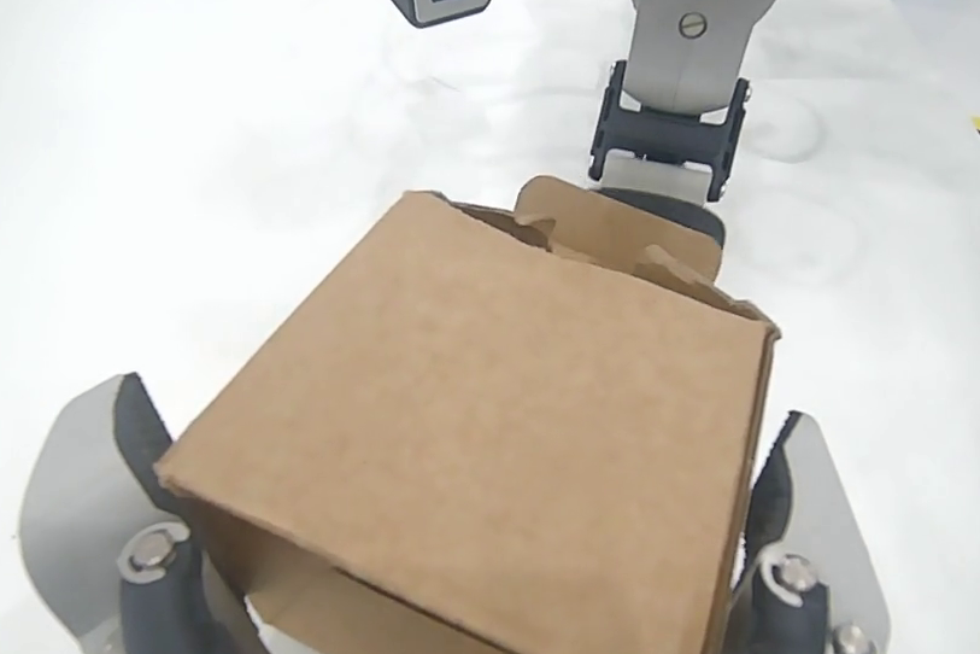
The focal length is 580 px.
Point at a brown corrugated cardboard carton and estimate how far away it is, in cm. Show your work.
Location: (476, 474)
Edge pixels: (278, 329), (733, 554)
Span in pixels = sqrt((733 - 278)^2 + (554 - 329)^2) = 508 px
Real span ≈ 8.8 cm
Distance from the camera = focal length * real span / span in pixels = 580 * 8.8 / 508 = 10.0 cm
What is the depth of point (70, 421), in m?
0.099
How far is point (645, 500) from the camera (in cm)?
9.6
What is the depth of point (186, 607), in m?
0.077
